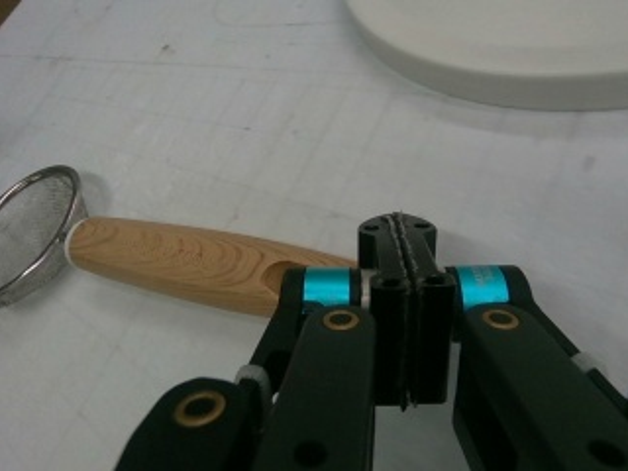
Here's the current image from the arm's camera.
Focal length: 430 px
Q: Say how far pixel [615, 195] is from pixel [214, 93].
1: 61.1 centimetres
2: 16.5 centimetres
3: 31.7 centimetres
4: 117.6 centimetres
A: 2
Q: which is deeper pixel [201, 57] or pixel [615, 195]
1: pixel [201, 57]
2: pixel [615, 195]
A: 1
Q: depth of pixel [426, 267]
1: 7.6 centimetres
2: 11.7 centimetres
3: 4.9 centimetres
4: 3.2 centimetres
A: 1
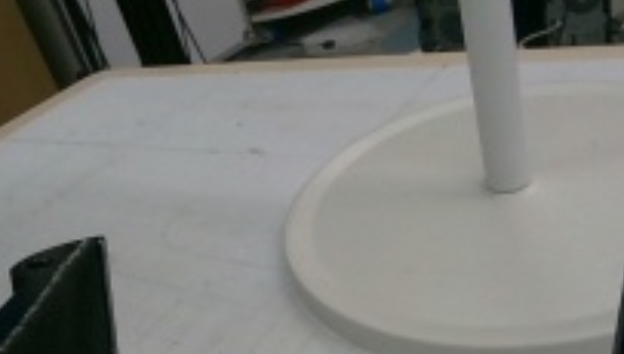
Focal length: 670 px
Q: Say how far pixel [63, 226] is from pixel [382, 272].
1: 24.1 centimetres
2: 49.2 centimetres
3: 100.5 centimetres
4: 11.8 centimetres
A: 1
Q: which is deeper pixel [551, 87] or pixel [351, 207]
1: pixel [351, 207]
2: pixel [551, 87]
A: 2
Q: depth of pixel [557, 315]
1: 31.4 centimetres
2: 21.9 centimetres
A: 2
